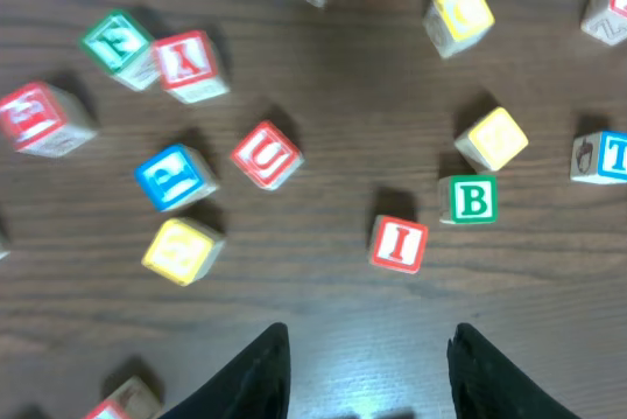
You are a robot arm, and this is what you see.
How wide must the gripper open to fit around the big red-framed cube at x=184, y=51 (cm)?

Around 3.4 centimetres

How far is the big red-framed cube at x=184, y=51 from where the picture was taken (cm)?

Around 22.1 centimetres

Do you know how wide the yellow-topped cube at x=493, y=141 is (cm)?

Around 3.8 centimetres

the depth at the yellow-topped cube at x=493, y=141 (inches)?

Around 9.4 inches

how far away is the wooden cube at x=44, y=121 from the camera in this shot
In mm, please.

Around 216 millimetres

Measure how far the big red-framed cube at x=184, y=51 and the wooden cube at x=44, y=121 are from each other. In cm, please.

Around 8.9 centimetres

